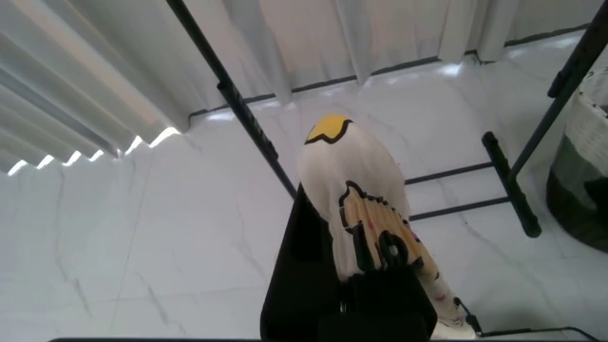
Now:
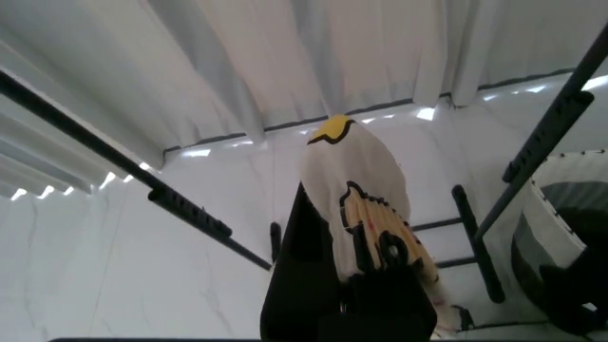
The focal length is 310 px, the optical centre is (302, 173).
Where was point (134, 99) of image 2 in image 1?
[166, 56]
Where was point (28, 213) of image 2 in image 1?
[55, 179]
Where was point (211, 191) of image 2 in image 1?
[239, 150]
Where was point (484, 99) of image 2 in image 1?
[510, 54]
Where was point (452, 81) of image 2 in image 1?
[479, 38]
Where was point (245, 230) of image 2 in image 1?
[275, 184]
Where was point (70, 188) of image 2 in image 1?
[99, 151]
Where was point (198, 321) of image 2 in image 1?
[231, 269]
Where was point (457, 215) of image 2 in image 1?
[488, 160]
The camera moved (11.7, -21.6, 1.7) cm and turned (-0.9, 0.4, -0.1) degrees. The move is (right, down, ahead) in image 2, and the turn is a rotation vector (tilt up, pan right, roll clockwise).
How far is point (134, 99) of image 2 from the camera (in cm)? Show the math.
In image 1: (166, 56)
Lens distortion: small
With the camera's turn undone = (166, 56) rotated by (0.9, -0.4, 0.1) degrees = (163, 50)
Shift in y = 50 - 99 = -49 px
Pixels from centre = 50 - 173 = -123 px
Depth = (focal length × move down - pixels from centre × move ahead) / shift = (310 × (-21.6) - (-123) × 1.7) / (-49) = (-6696 - (-209.1)) / (-49) = -6486.9 / (-49) = 132.4 cm
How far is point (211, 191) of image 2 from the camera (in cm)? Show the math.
In image 1: (239, 150)
Lens distortion: small
With the camera's turn undone = (239, 150) rotated by (0.9, -0.4, 0.1) degrees = (237, 145)
Shift in y = 145 - 191 = -46 px
Pixels from centre = 145 - 173 = -28 px
Depth = (focal length × move down - pixels from centre × move ahead) / shift = (310 × (-21.6) - (-28) × 1.7) / (-46) = (-6696 - (-47.6)) / (-46) = -6648.4 / (-46) = 144.5 cm
